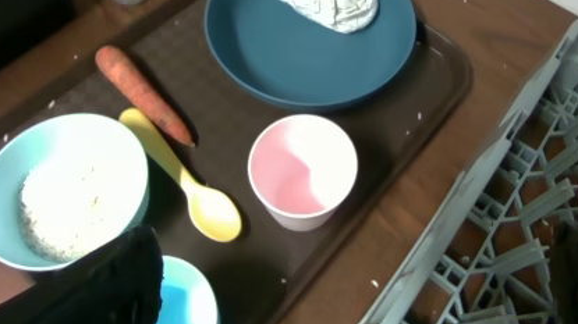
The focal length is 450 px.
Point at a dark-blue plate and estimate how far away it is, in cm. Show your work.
Position in the image: (309, 68)
Endpoints: (205, 26), (415, 26)
Size in pixels = 415 - 205 = 210 px
Physical size ~ 20.0 cm
Depth = focal length * physical size / size in pixels = 450 * 20.0 / 210 = 42.9 cm
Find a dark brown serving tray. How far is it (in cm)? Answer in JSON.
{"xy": [259, 270], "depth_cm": 35.6}
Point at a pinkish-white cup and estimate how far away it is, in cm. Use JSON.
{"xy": [302, 156], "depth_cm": 36.8}
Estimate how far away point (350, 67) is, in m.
0.459
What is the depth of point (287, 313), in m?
0.345
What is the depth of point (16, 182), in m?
0.350
